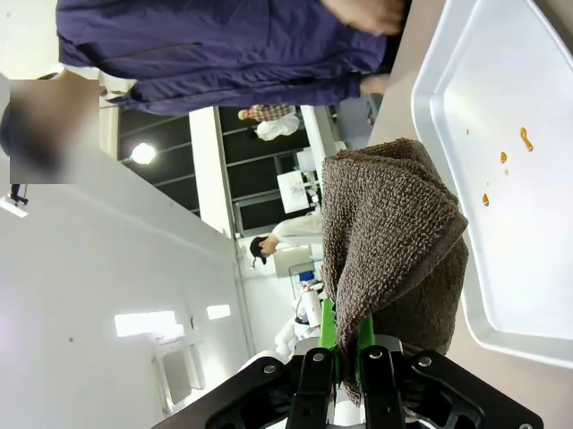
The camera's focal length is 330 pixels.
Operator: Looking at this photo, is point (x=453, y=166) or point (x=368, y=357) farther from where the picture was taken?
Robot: Point (x=453, y=166)
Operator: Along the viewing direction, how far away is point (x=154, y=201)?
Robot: 3.31 m
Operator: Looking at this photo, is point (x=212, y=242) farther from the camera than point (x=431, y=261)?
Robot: Yes
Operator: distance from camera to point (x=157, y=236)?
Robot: 3.19 m
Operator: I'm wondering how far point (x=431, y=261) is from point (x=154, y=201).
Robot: 3.52 m
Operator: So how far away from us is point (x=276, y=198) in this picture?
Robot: 5.79 m
